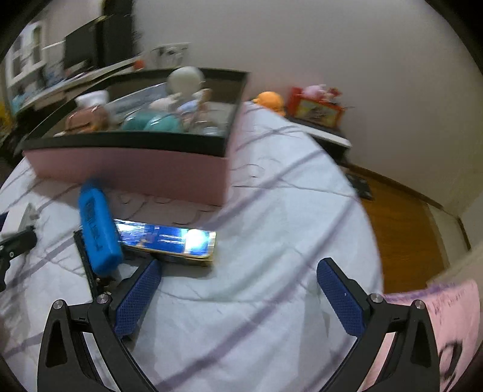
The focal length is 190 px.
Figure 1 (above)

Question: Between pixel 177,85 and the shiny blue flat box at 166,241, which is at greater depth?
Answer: Pixel 177,85

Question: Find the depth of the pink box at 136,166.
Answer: Approximately 4.5 inches

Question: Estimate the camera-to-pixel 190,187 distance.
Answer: Approximately 4.9 inches

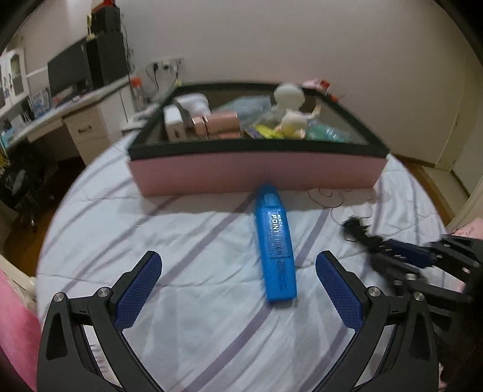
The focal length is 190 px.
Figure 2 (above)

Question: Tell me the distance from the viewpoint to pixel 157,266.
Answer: Approximately 4.0 inches

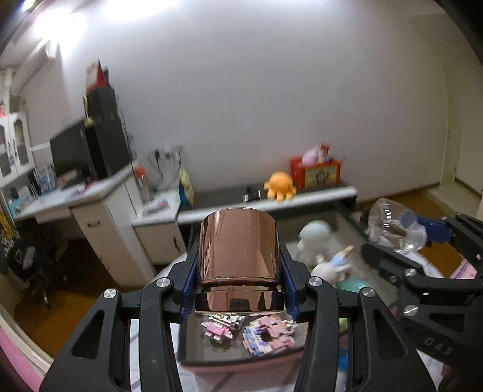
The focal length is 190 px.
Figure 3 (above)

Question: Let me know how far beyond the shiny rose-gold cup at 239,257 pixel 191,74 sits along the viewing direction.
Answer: Approximately 36.3 inches

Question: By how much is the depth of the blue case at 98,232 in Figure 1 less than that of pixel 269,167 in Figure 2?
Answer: 3.0 inches

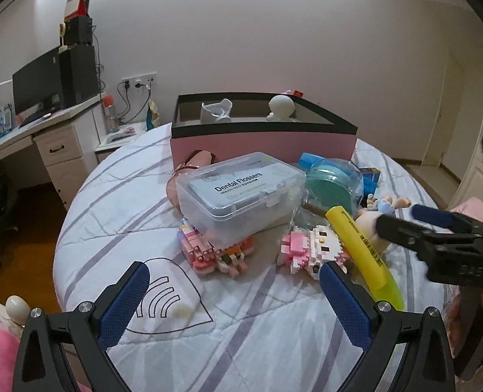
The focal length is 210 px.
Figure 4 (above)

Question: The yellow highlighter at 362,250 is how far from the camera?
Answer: Approximately 5.0 inches

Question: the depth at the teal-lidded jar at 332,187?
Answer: Approximately 7.3 inches

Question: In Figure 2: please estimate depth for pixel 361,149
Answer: Approximately 6.1 inches

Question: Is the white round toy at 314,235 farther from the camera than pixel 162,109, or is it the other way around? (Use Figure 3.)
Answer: Pixel 162,109

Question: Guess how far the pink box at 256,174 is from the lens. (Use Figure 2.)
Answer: Approximately 6.7 inches

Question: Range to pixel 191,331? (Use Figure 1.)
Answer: Approximately 3.3 inches

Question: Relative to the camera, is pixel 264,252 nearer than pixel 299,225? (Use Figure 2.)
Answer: Yes

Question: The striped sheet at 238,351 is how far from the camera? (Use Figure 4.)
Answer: Approximately 3.7 inches

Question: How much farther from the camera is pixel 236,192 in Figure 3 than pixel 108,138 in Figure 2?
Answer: 17.8 inches

